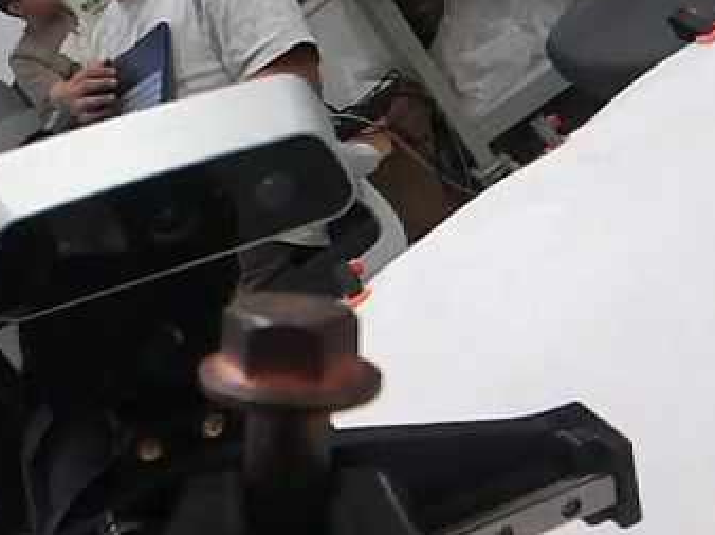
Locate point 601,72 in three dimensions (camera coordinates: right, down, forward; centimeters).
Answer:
(30.7, -24.6, 133.4)

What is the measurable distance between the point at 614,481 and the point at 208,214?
0.082 meters

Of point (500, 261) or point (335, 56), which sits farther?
point (335, 56)

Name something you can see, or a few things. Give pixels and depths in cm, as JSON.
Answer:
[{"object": "bolt", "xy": [288, 366], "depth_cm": 10.2}]

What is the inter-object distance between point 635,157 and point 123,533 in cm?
49.5

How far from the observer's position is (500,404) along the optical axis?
492mm

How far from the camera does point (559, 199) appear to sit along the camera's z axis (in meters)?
0.623

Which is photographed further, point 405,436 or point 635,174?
point 635,174

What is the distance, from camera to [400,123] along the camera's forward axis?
176.6cm

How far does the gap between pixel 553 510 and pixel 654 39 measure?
1.206 meters

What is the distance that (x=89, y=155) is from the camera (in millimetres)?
171

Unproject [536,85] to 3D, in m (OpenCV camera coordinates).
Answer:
(0.290, -0.297, 1.715)

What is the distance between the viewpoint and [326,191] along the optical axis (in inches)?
7.16

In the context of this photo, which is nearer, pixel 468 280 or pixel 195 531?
pixel 195 531

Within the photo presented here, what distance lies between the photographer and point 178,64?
1.412m

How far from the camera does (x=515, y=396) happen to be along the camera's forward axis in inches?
19.28

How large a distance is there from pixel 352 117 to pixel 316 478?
65.68 inches

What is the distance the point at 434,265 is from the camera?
0.646m
